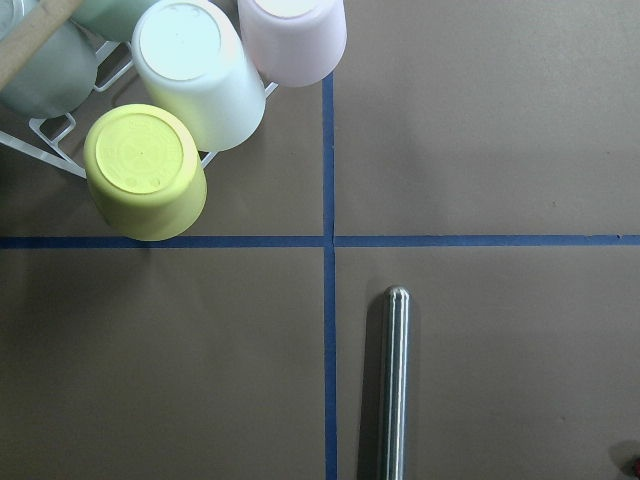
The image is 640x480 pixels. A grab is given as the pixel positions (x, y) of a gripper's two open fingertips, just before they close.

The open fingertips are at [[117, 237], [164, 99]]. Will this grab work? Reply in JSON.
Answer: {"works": true}

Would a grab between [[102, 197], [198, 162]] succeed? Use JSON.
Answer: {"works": false, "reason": "too_narrow"}

